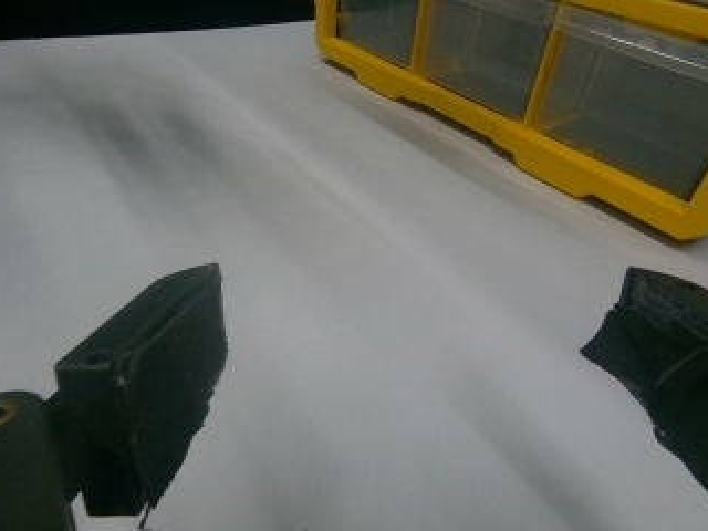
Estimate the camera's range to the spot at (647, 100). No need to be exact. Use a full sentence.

In camera coordinates, the spot at (647, 100) has a depth of 0.27 meters.

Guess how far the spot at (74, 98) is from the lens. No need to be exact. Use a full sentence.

The distance between the camera and the spot at (74, 98) comes out to 0.38 meters.

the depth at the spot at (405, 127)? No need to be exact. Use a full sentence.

The camera is separated from the spot at (405, 127) by 0.38 meters.

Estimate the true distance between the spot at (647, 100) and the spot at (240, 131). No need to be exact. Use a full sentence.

The 3D distance between the spot at (647, 100) and the spot at (240, 131) comes to 0.27 meters.

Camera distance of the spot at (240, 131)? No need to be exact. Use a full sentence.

Measured from the camera, the spot at (240, 131) is 0.36 meters away.

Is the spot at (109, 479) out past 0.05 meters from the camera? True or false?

True.

